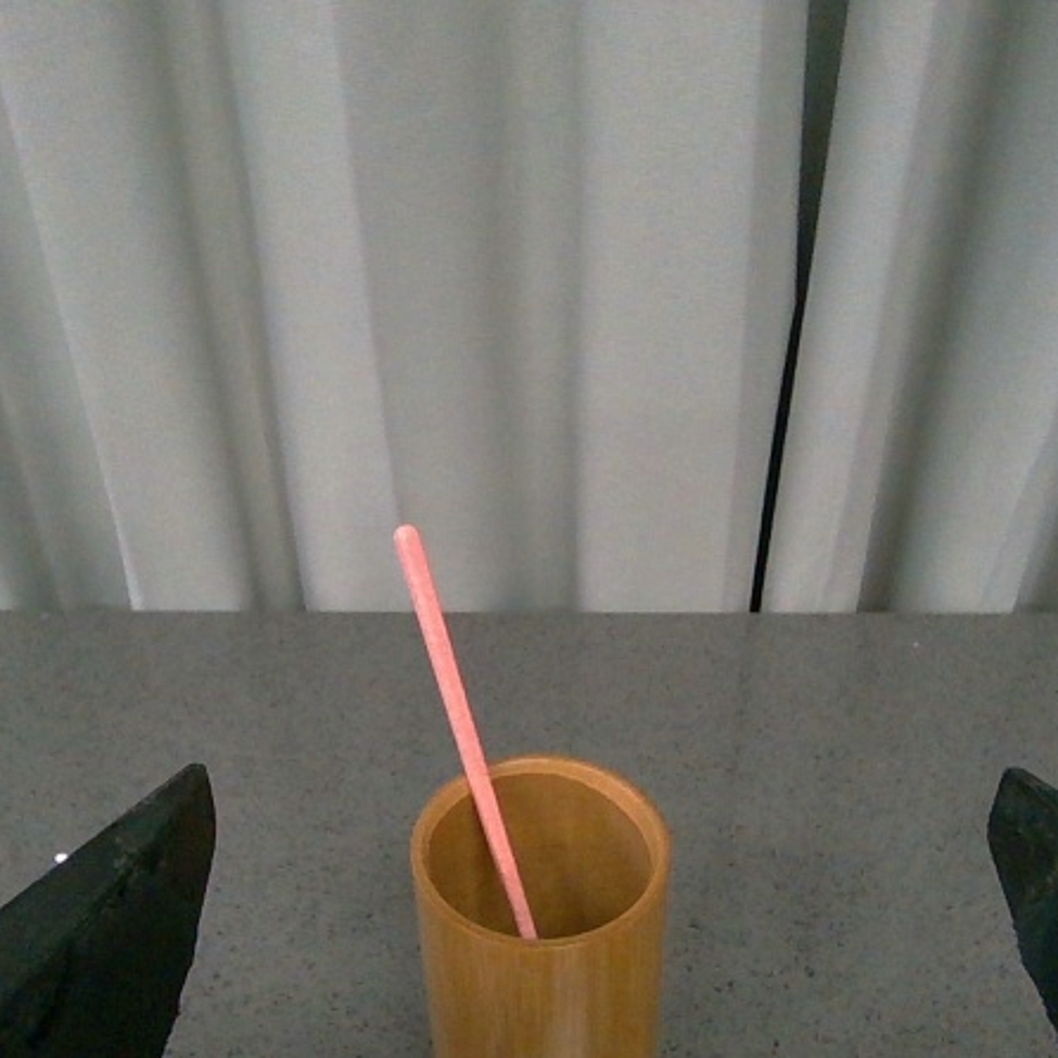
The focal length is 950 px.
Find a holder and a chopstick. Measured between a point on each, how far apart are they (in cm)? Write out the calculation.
Holder: pixel (542, 1023), depth ≈ 27.9 cm
Chopstick: pixel (463, 738), depth ≈ 31.6 cm
Offset in the image plane ≈ 8.2 cm
Depth offset = 31.6 - 27.9 = 3.7 cm
Straight-line distance = sqrt(offset in the image plane^2 + depth offset^2) = sqrt(8.2^2 + 3.7^2) = 9.0 cm
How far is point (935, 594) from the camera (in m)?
0.667
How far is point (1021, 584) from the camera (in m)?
0.667
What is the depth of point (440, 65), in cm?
50.0
